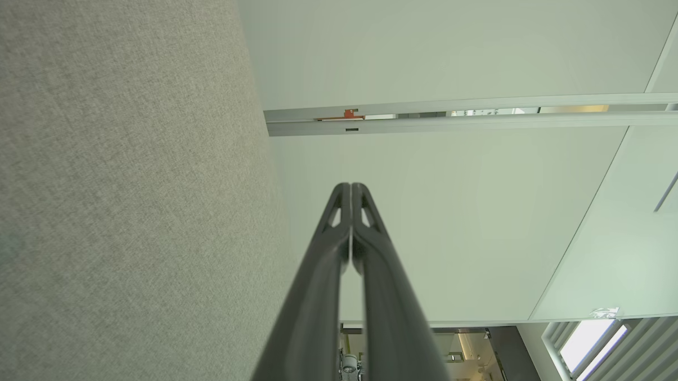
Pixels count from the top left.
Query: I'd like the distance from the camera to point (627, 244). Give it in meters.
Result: 0.905 meters
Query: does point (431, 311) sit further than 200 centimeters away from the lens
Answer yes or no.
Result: no
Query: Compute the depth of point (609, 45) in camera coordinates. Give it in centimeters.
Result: 57.7 centimeters
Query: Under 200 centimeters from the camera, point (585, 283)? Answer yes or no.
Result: yes
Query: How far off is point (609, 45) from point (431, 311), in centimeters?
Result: 108.1 centimeters
